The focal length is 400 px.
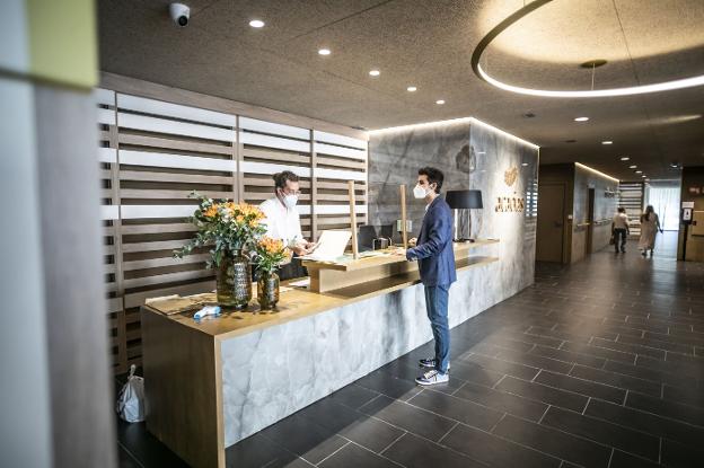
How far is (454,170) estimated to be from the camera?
242 inches

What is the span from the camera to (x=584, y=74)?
156 inches

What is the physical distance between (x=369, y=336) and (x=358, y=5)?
9.03ft

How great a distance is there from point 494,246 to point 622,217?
10267 millimetres

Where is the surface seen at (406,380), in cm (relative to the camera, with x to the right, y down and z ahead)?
(50, 135, 369)

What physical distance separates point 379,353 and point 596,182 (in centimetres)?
1380

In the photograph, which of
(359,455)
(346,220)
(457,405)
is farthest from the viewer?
(346,220)

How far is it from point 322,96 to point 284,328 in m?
2.92

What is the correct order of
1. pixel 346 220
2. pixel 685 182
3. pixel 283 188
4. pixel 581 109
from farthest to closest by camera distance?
pixel 685 182 > pixel 346 220 > pixel 581 109 > pixel 283 188

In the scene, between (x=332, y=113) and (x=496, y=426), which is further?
(x=332, y=113)

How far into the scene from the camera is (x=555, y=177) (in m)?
11.7

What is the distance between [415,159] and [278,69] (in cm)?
338

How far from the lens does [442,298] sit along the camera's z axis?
12.1 ft

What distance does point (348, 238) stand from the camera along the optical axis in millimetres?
3441

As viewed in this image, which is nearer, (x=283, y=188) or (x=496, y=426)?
(x=496, y=426)

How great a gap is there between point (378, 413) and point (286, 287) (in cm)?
130

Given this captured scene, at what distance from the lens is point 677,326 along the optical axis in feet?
17.6

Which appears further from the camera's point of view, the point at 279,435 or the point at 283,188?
the point at 283,188

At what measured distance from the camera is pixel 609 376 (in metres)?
3.80

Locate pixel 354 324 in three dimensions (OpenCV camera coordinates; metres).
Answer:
(0.03, 0.82, 3.63)

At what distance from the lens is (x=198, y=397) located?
7.97 feet

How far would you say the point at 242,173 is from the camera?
498 cm

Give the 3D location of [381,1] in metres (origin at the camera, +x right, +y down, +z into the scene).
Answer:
(0.19, -1.45, 2.50)
